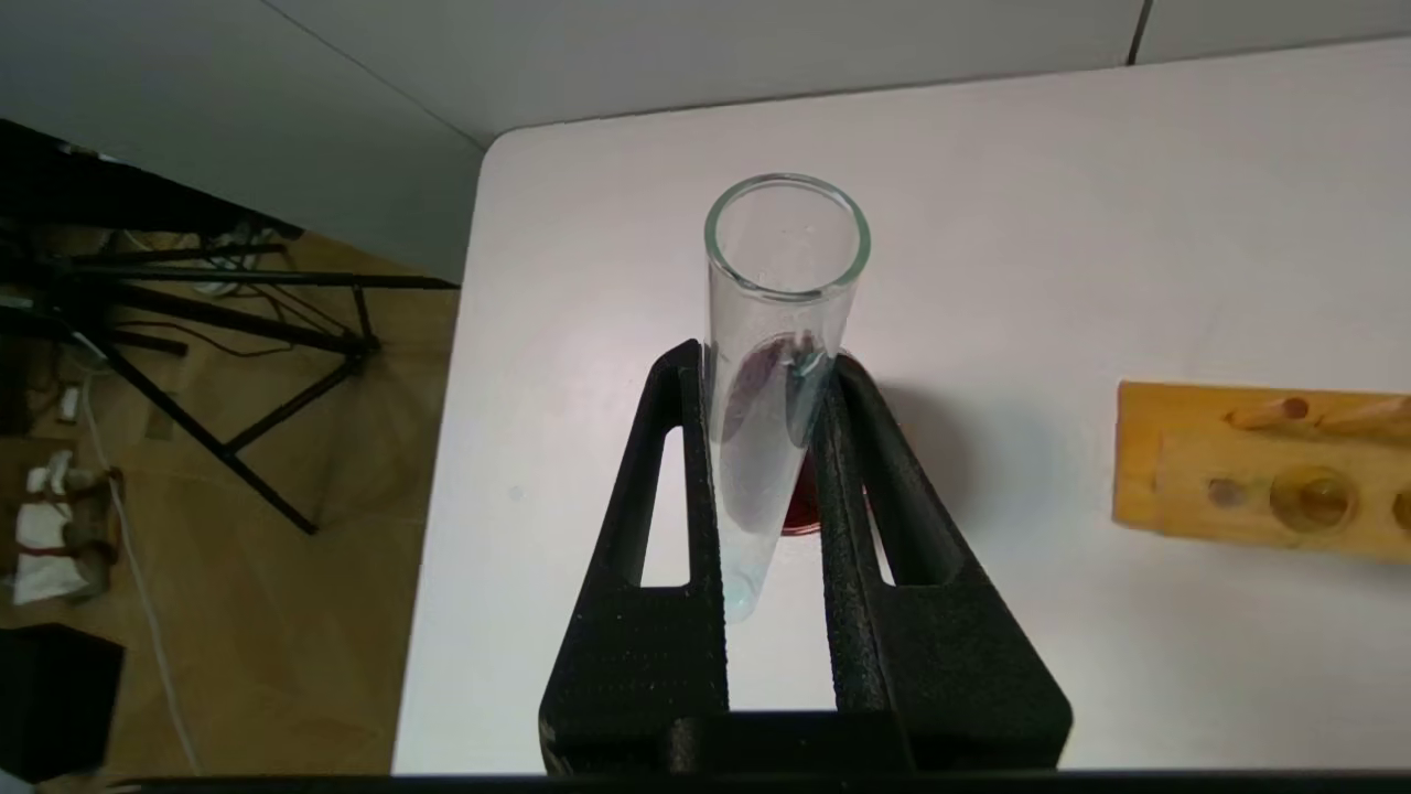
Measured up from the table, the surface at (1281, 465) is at 9.0 centimeters.
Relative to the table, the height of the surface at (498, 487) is 0.0 centimeters.
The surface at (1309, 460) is 9.0 centimeters above the table.
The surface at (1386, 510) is 8.8 centimeters above the table.
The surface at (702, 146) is 0.0 centimeters above the table.
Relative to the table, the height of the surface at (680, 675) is 30.4 centimeters.
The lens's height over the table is 37.4 centimeters.
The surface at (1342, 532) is 8.6 centimeters above the table.
